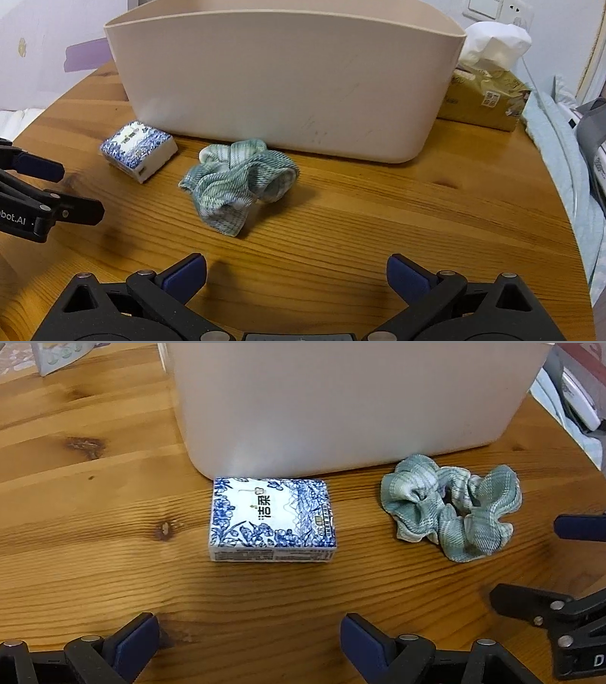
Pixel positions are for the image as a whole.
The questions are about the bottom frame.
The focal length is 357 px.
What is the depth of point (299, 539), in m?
0.174
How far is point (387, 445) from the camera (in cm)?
20.6
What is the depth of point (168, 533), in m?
0.199
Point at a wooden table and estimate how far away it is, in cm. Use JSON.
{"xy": [38, 526], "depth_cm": 20.0}
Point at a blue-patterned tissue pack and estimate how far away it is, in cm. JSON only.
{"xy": [272, 519], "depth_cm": 17.9}
